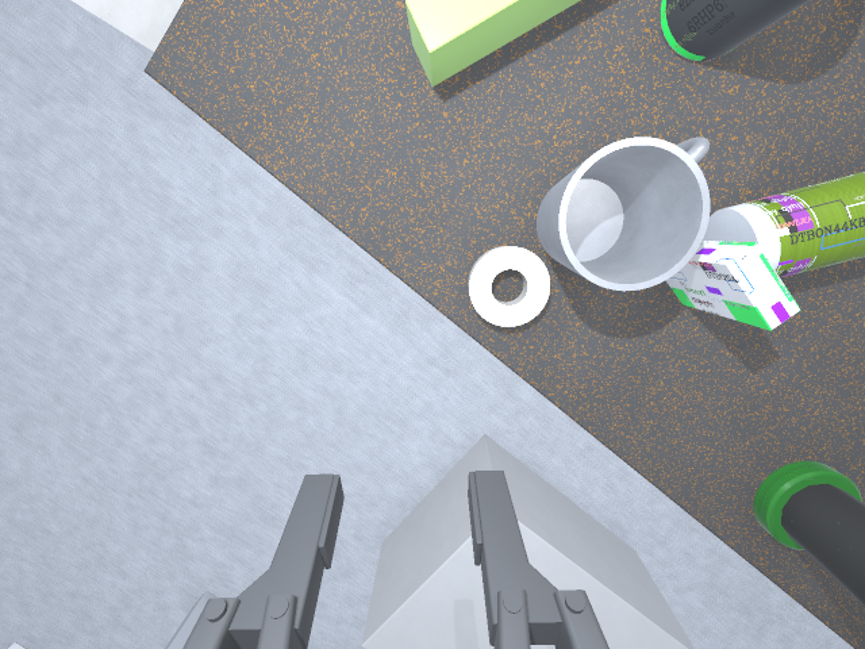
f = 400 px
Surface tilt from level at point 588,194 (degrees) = 0
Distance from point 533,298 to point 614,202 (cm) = 10.9
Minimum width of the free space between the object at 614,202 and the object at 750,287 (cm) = 2.0
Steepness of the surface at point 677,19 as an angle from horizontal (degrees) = 90
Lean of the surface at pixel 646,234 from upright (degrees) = 5
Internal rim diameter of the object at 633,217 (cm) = 8.7
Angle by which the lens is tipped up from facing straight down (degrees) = 13
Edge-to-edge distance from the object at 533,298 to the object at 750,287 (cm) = 9.3
